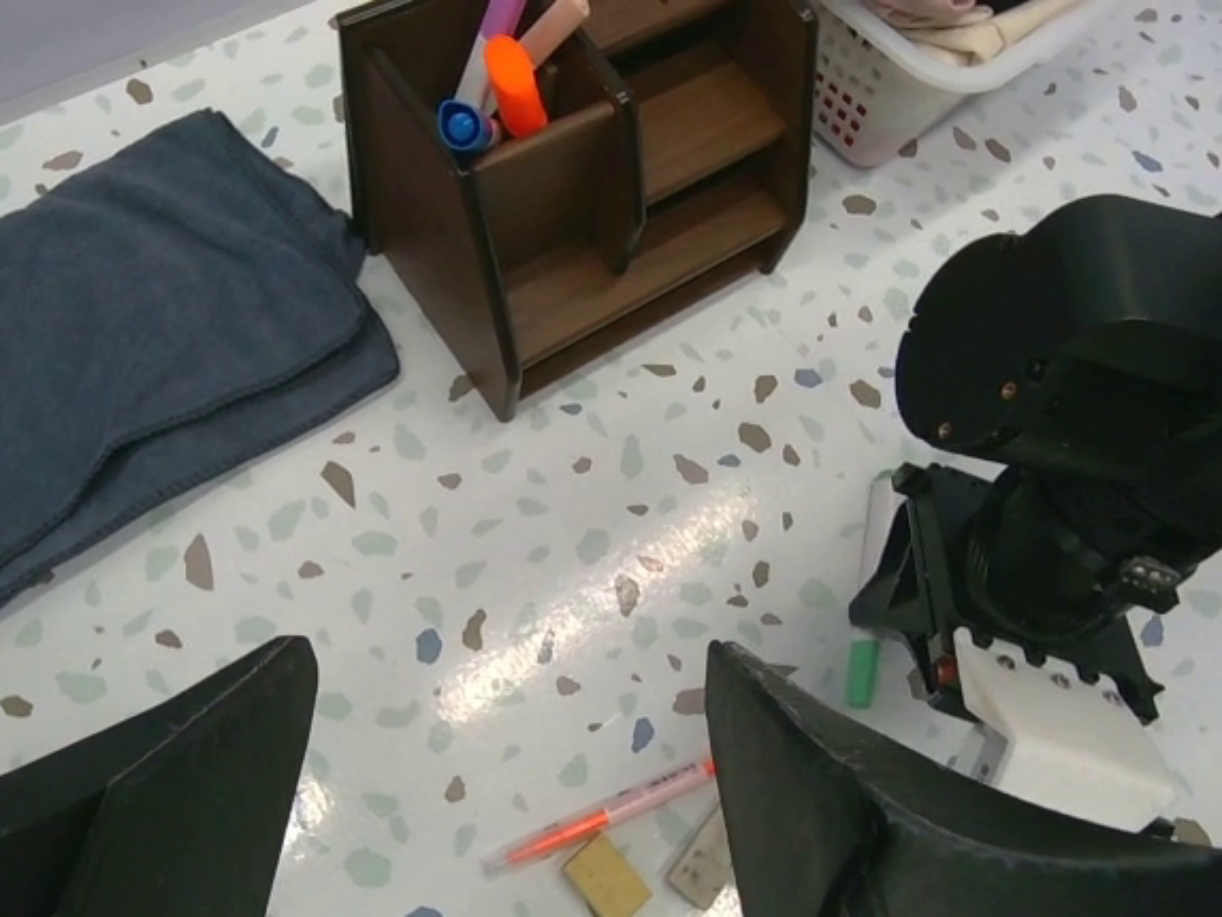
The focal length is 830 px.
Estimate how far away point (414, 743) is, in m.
0.363
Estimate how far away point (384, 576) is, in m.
0.387
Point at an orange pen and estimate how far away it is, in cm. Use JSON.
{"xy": [628, 805], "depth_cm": 35.5}
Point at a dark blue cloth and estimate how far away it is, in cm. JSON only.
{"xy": [152, 325], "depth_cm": 40.4}
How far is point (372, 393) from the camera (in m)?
0.419
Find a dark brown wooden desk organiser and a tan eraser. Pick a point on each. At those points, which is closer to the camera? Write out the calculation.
Dark brown wooden desk organiser: at (551, 246), depth: about 39.9 cm
Tan eraser: at (598, 873), depth: about 34.1 cm
Compare the depths: 34.1 < 39.9
Closer to the camera: tan eraser
